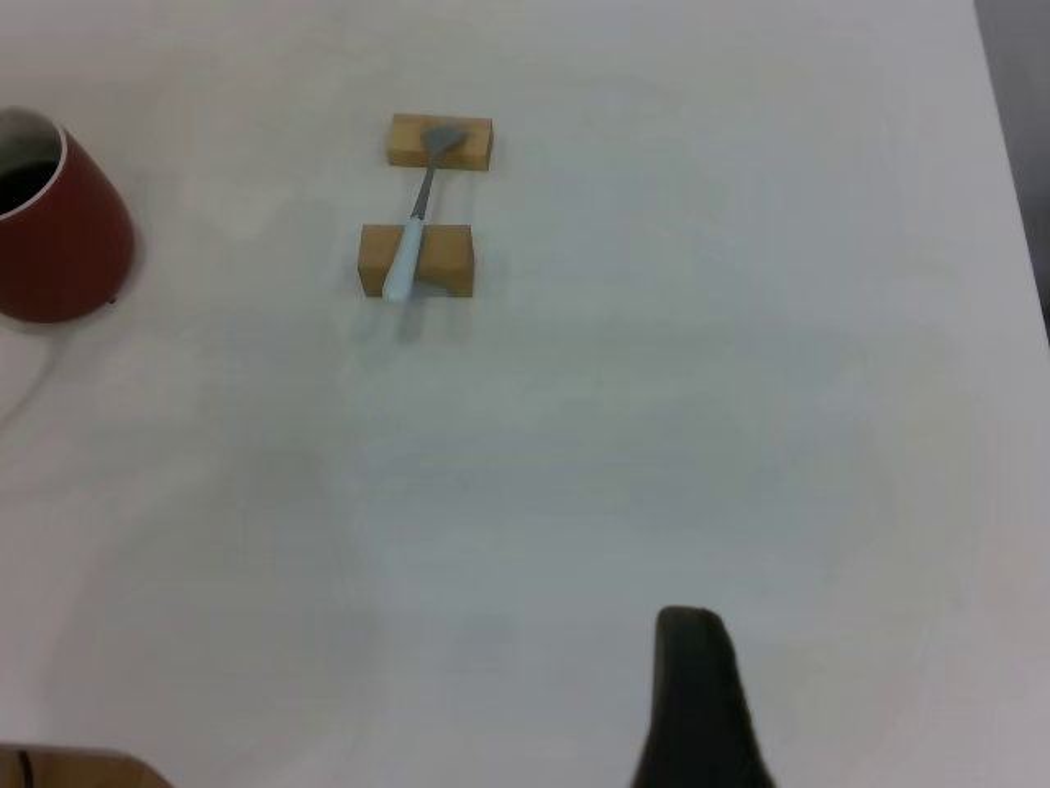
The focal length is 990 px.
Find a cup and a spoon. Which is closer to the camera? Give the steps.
Cup: pixel (68, 237), depth ~ 50.1 cm
Spoon: pixel (443, 138), depth ~ 58.6 cm
Comparison: 50.1 < 58.6
Closer: cup
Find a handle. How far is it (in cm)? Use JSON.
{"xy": [402, 271], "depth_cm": 52.1}
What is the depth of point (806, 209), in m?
0.584
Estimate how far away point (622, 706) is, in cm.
45.0
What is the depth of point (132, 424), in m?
0.517
